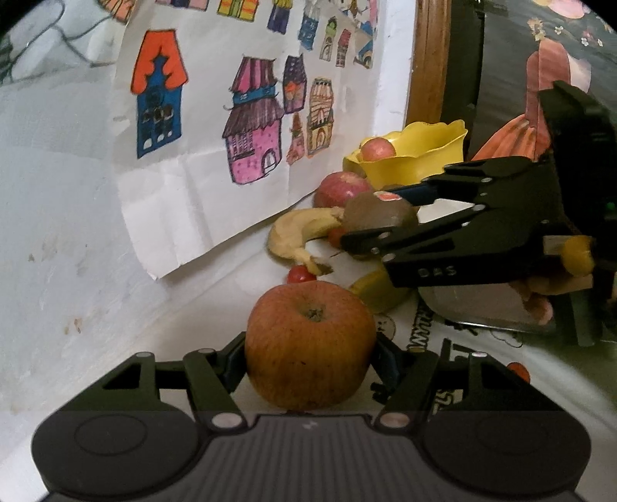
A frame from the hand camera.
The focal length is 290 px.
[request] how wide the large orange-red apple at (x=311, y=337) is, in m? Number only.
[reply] 0.059
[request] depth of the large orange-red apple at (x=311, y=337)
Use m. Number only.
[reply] 0.114
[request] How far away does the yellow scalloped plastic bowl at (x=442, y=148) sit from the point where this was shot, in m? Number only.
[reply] 0.351
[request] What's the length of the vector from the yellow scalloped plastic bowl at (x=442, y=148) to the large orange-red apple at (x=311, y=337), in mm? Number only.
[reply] 360
